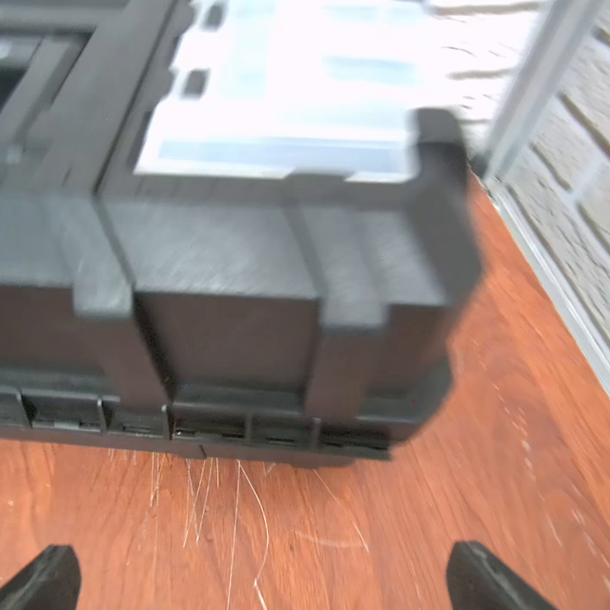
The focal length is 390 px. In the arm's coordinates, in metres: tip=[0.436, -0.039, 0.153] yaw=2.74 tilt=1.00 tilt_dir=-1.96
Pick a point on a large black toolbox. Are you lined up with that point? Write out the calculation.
Large black toolbox: pixel (149, 243)
Going straight down, the gripper lands at: (276, 588)
Error right in the image ≈ -0.038 m
Error up in the image ≈ 0.079 m
Image right, in the arm's axes = (cos(yaw), sin(yaw)) = (cos(2.74), sin(2.74)) = (-0.920, 0.391)
Image up, in the arm's axes = (-sin(yaw), cos(yaw)) = (-0.391, -0.920)
Move = error right * image right + error up * image up = -0.038 * (-0.920, 0.391) + 0.079 * (-0.391, -0.920) = (0.004, -0.088) m
New position = tip + move = (0.436, -0.039) + (0.004, -0.088) = (0.440, -0.127) m
Distance to move = sqrt(0.004^2 + (-0.088)^2) = 0.088 m
Lined up (within 0.02 m)? 0.088 >= 0.02, so no
